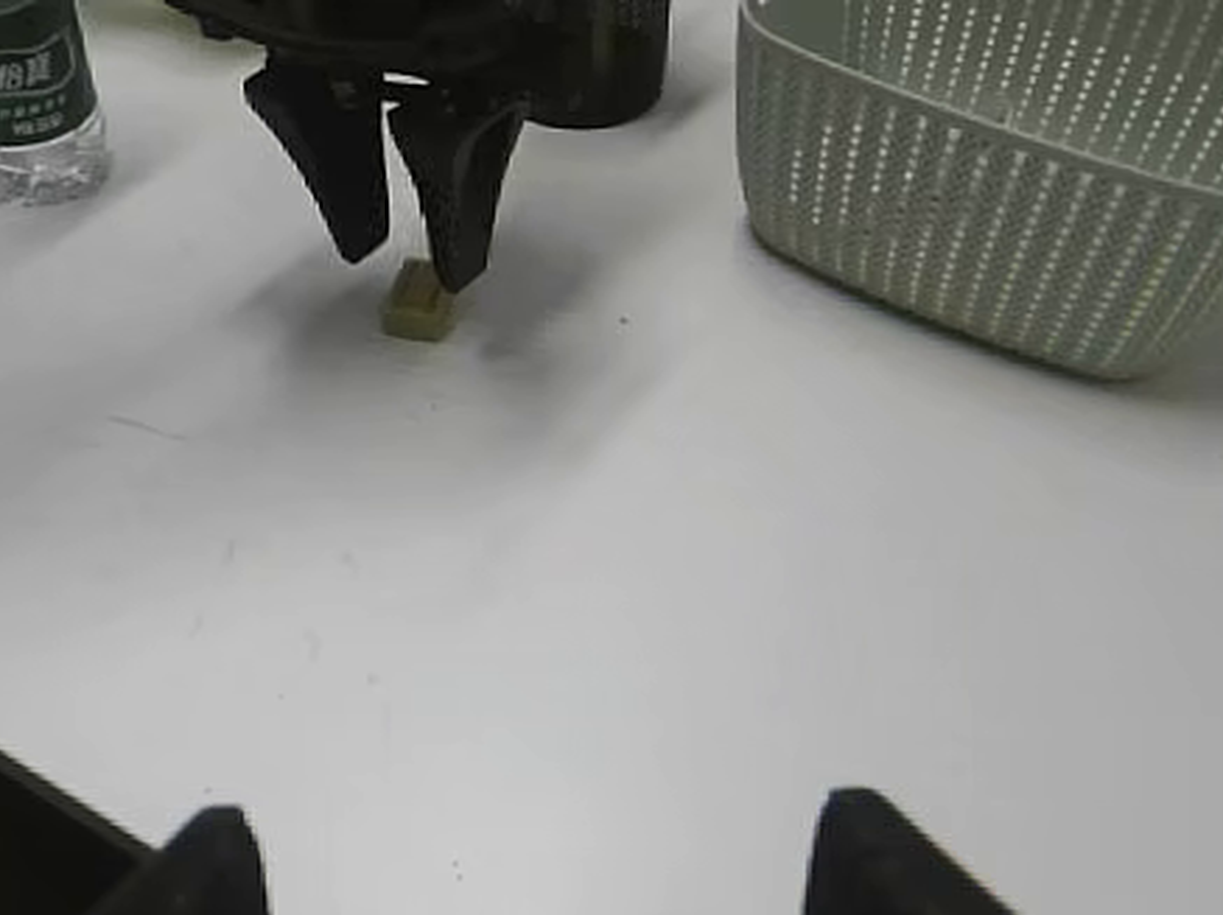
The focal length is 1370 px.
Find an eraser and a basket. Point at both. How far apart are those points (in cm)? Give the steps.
Eraser: at (421, 300), depth ≈ 50.3 cm
Basket: at (1053, 174), depth ≈ 44.2 cm
Difference in the image plane ≈ 21.0 cm
Depth difference = 50.3 − 44.2 = 6.1 cm
Total distance = √(difference in the image plane² + depth difference²) = √(21.0² + 6.1²) = 21.9 cm
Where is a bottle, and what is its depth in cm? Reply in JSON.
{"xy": [6, 93], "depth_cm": 51.6}
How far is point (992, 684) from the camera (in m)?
0.415
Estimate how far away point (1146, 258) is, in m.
0.448
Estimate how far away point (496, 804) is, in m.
0.387
